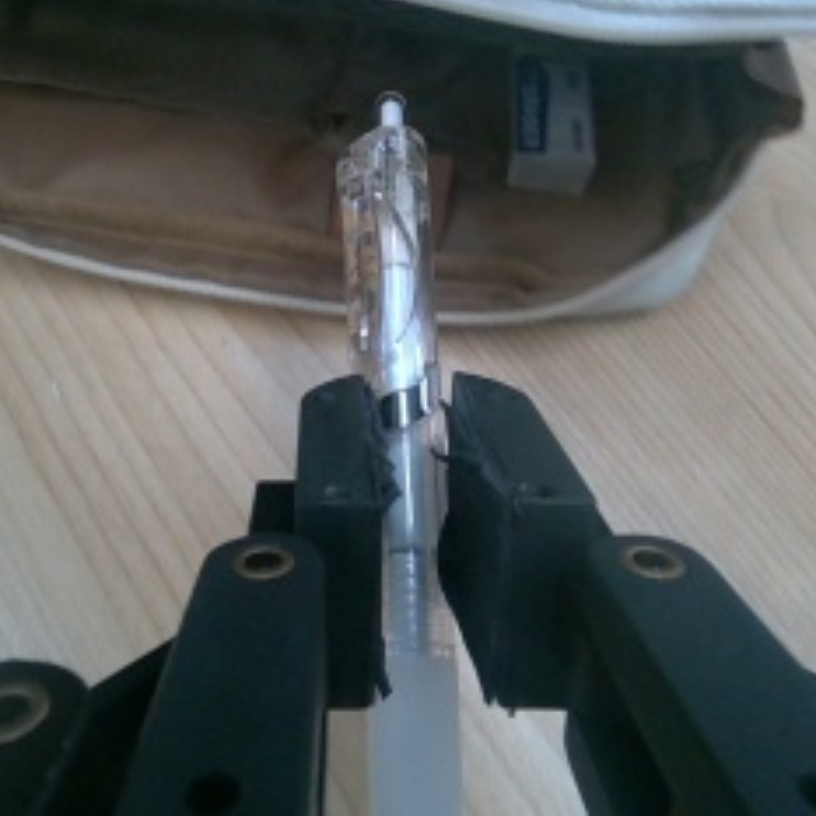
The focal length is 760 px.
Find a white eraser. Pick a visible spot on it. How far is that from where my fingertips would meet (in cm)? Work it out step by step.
Where the fingertips would meet: at (402, 439), depth ~ 11.2 cm
White eraser: at (555, 124), depth ~ 17.5 cm
Ahead = object depth - fingertip depth = 17.5 - 11.2 = 6.3 cm
Right of the fingertips ~ 4.0 cm
Down from the fingertips ~ -6.9 cm
Total distance = sqrt(ahead**2 + right**2 + down**2) = sqrt(6.3**2 + 4.0**2 + (-6.9)**2) = 10.2 cm
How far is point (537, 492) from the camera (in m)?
0.072
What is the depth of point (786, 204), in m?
0.182
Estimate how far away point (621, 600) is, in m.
0.062
